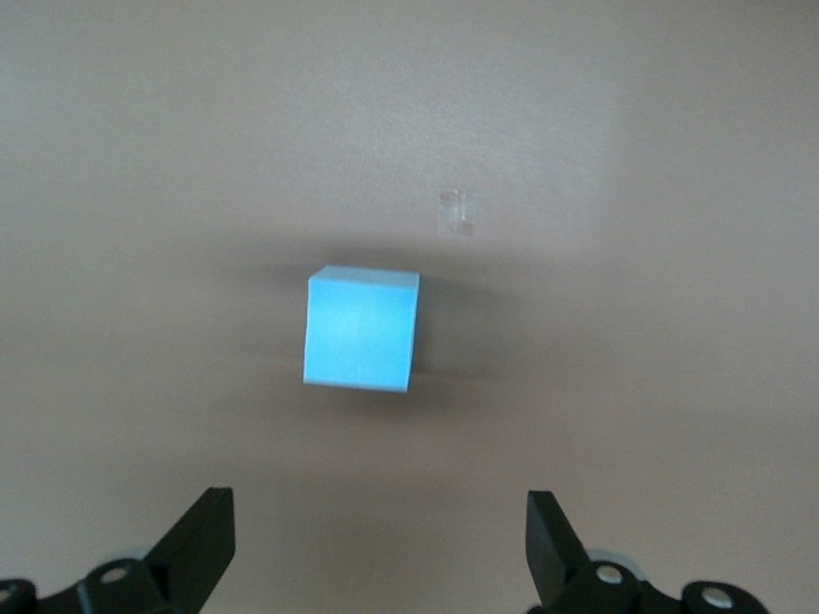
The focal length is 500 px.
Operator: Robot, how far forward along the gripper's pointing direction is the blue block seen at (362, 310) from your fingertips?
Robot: 129 millimetres
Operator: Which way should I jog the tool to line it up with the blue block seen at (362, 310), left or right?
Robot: Left
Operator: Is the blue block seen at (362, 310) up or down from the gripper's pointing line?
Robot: Up
